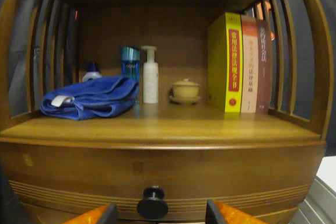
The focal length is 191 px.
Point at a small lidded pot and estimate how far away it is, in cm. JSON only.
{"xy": [185, 90], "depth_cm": 48.5}
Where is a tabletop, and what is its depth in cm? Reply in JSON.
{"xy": [159, 130], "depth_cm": 27.5}
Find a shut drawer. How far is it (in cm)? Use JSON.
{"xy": [159, 174], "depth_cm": 24.8}
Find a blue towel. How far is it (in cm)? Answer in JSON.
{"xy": [91, 98], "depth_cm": 33.8}
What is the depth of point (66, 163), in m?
0.24
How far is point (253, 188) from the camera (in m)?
0.26
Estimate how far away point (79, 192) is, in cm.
26.0
